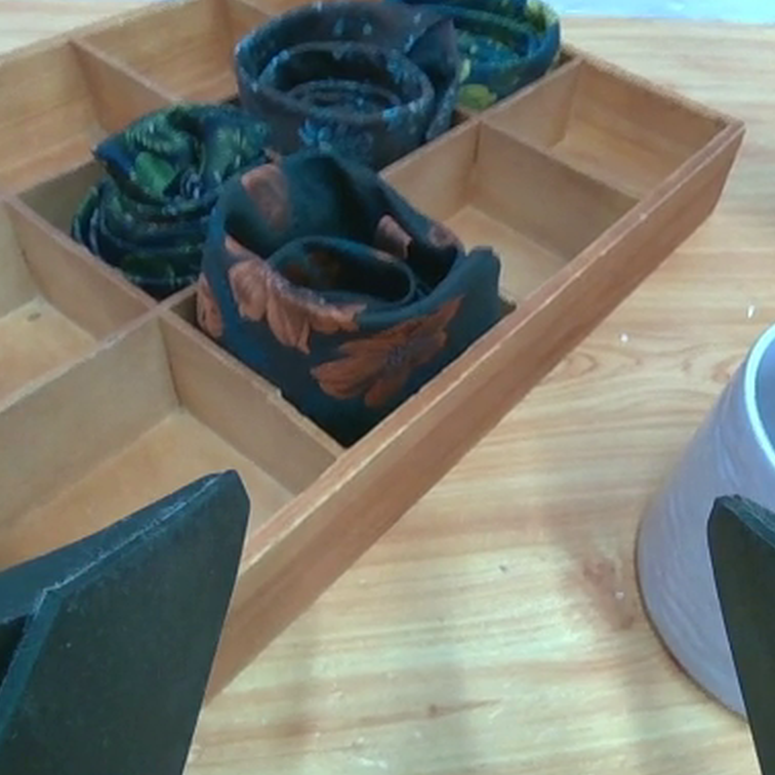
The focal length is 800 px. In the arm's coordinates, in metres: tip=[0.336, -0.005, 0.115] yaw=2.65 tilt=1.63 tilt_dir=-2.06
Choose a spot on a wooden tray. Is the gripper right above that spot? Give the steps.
Wooden tray: at (470, 394)
Where the gripper would land: (446, 721)
Error right in the image ≈ 0.001 m
Error up in the image ≈ 0.090 m
Image right, in the arm's axes = (cos(yaw), sin(yaw)) = (cos(2.65), sin(2.65)) = (-0.882, 0.472)
Image up, in the arm's axes = (-sin(yaw), cos(yaw)) = (-0.472, -0.882)
Move = error right × image right + error up × image up = 0.001 × (-0.882, 0.472) + 0.090 × (-0.472, -0.882) = (-0.043, -0.079) m
New position = tip + move = (0.336, -0.005) + (-0.043, -0.079) = (0.293, -0.084) m
Distance to move = √((-0.043)² + (-0.079)²) = 0.090 m
Lined up (within 0.02 m)? 0.090 ≥ 0.02, so no
